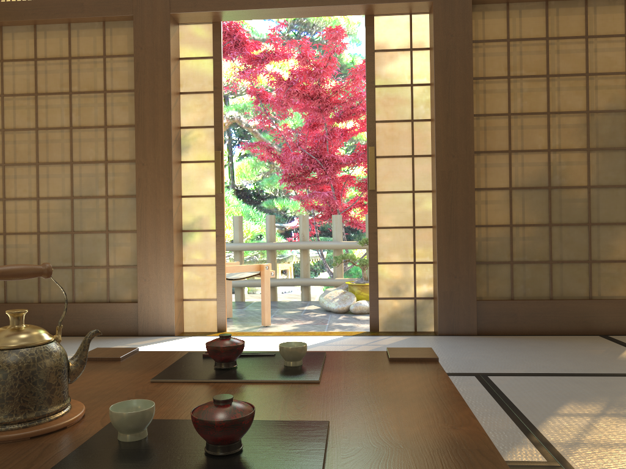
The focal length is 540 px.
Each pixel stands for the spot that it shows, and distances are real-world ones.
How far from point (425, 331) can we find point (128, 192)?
232cm

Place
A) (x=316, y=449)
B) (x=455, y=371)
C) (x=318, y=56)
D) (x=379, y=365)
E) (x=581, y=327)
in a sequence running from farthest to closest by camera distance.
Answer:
1. (x=318, y=56)
2. (x=581, y=327)
3. (x=455, y=371)
4. (x=379, y=365)
5. (x=316, y=449)

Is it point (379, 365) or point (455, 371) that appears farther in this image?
point (455, 371)

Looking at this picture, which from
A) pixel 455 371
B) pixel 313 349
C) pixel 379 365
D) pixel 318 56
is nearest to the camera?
pixel 379 365

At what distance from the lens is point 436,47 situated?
11.8ft

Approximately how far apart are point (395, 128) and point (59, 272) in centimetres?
261

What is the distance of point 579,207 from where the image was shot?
362 centimetres

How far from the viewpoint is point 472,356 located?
2.95 metres

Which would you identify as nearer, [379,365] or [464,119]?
[379,365]

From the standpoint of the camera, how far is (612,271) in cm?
360

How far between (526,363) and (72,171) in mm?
3219

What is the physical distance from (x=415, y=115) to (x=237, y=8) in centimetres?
143

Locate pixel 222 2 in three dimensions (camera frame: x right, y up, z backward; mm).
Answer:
(-620, 1586, -3705)

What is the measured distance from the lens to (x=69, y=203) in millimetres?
3882

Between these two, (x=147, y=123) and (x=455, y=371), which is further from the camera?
(x=147, y=123)

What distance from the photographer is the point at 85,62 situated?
3.87 m

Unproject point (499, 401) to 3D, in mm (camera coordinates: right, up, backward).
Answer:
(746, -670, -2173)

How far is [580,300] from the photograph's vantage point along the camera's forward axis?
3.57m

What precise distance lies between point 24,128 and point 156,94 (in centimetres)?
103

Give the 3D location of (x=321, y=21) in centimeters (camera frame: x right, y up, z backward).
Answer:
(16, 395, -1004)

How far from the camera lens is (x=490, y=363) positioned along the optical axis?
2.80m

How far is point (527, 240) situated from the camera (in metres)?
3.65

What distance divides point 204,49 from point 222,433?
3576 mm
